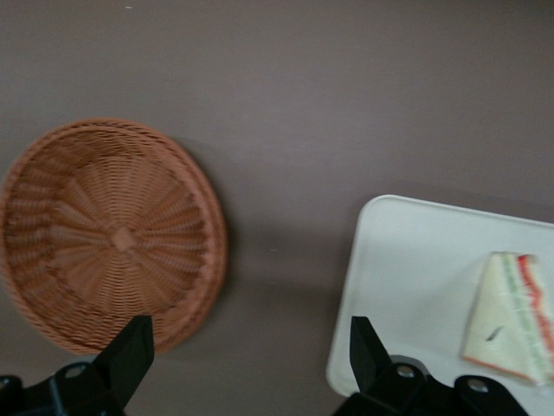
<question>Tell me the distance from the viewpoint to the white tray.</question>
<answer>0.419 m.</answer>
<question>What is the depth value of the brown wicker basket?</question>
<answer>Somewhere near 0.440 m.</answer>
